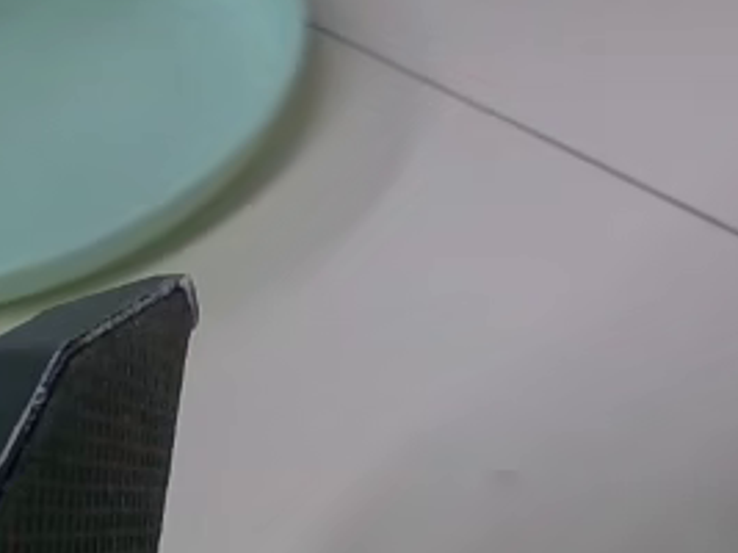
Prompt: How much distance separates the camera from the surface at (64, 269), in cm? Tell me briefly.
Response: From where the picture was taken, the surface at (64, 269) is about 27.6 cm away.

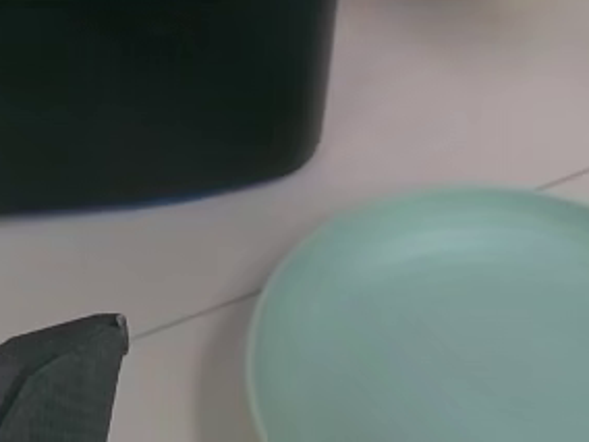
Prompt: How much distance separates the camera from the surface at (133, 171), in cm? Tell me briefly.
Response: From where the picture was taken, the surface at (133, 171) is about 35.3 cm away.

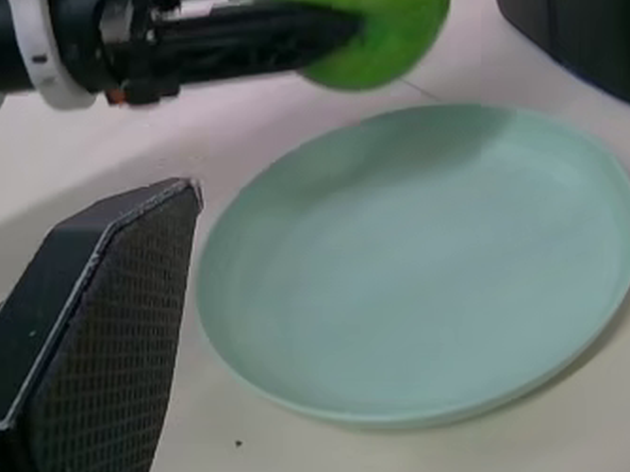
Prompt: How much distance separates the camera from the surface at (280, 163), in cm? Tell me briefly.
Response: From where the picture was taken, the surface at (280, 163) is about 39.0 cm away.

